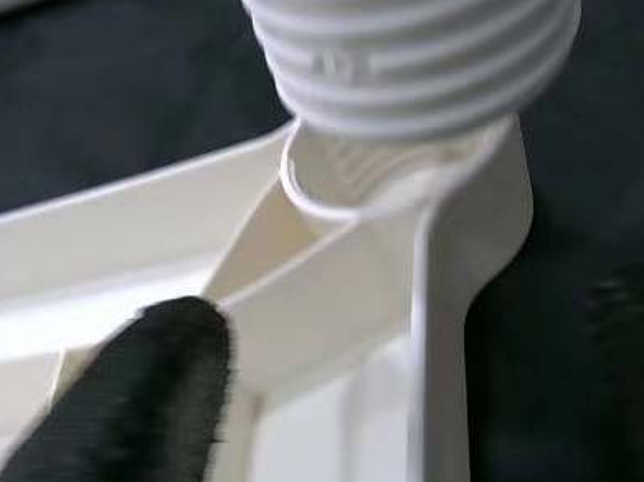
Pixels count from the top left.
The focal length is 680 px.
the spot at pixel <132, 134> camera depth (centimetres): 25.0
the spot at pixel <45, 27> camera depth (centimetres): 36.6
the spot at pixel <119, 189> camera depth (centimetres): 19.3
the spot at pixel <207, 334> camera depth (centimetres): 9.0
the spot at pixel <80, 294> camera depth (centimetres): 21.0
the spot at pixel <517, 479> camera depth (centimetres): 11.5
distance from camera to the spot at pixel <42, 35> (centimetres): 35.9
